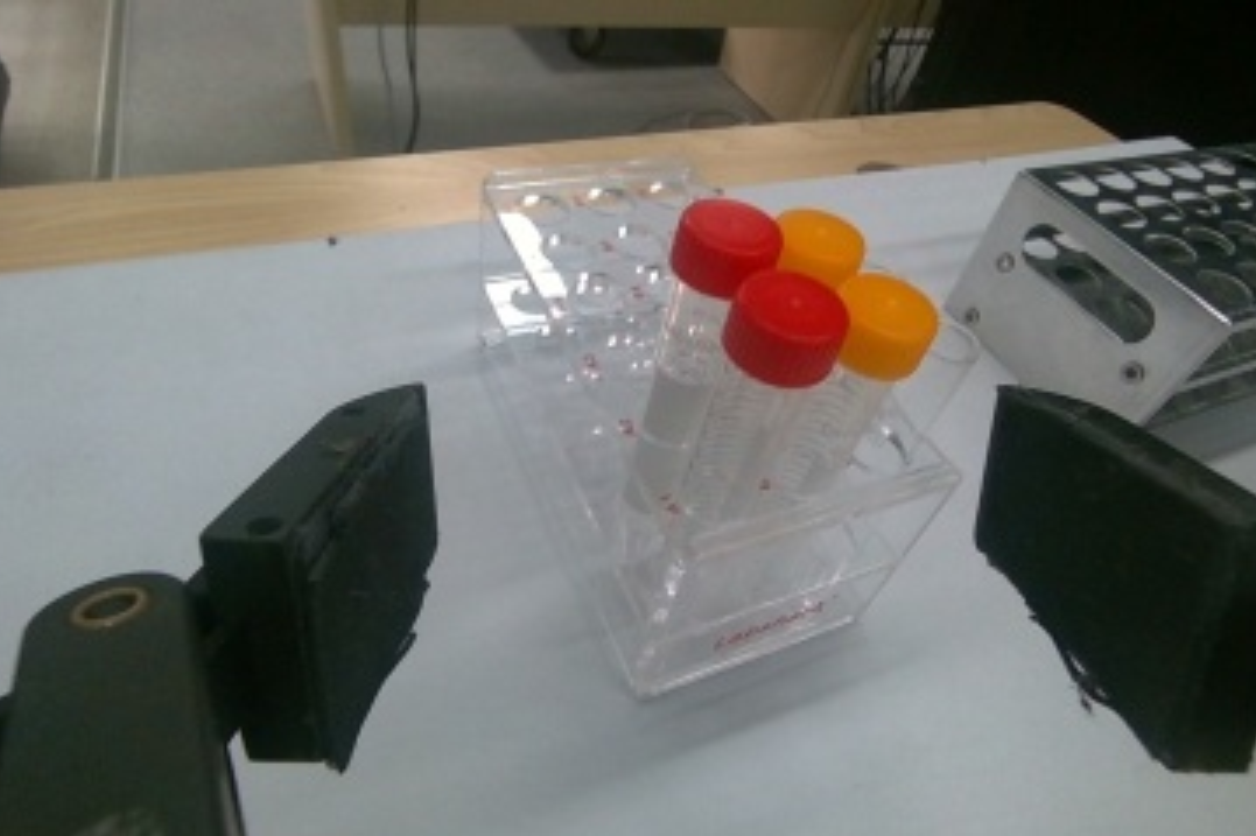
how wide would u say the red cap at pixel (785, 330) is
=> 2.0 cm
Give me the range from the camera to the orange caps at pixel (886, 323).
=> 14.3 cm
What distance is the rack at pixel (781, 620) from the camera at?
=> 21.2 cm
